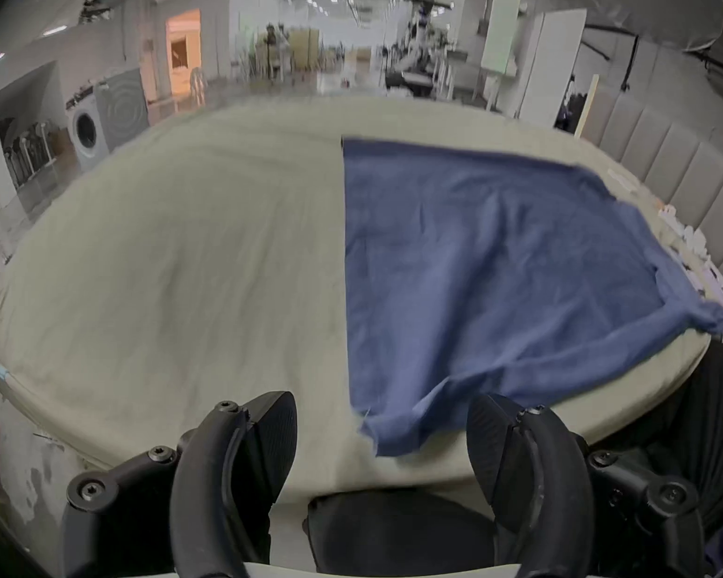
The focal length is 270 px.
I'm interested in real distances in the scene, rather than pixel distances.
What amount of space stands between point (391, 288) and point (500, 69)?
4300mm

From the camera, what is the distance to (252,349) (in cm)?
17.6

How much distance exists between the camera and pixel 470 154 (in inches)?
15.81

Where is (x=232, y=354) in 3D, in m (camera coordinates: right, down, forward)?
(-0.092, 0.047, 0.173)

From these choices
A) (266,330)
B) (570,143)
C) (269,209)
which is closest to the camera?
(266,330)

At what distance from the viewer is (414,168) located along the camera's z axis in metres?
0.35

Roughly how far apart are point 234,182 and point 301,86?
15.009ft

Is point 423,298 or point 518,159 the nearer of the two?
point 423,298

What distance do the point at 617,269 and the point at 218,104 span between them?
1.21 meters

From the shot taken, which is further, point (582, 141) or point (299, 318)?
point (582, 141)

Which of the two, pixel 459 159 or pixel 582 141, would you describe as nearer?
pixel 459 159

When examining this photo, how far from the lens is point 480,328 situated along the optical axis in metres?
0.20

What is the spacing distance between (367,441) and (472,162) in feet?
1.40

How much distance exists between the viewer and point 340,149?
0.39 metres

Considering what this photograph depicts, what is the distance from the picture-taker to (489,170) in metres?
0.37

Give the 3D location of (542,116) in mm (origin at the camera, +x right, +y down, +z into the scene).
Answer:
(2047, -1983, 2137)

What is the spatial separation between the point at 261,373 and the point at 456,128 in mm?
641

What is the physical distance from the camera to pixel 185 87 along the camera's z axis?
4.03 metres

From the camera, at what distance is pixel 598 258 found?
0.26 meters

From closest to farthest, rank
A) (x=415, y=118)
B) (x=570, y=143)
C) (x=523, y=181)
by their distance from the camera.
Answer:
(x=523, y=181) → (x=415, y=118) → (x=570, y=143)

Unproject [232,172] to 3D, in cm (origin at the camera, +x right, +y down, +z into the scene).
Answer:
(-19.2, -16.6, 33.7)

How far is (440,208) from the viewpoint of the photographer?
287mm

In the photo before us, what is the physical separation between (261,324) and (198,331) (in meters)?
0.05
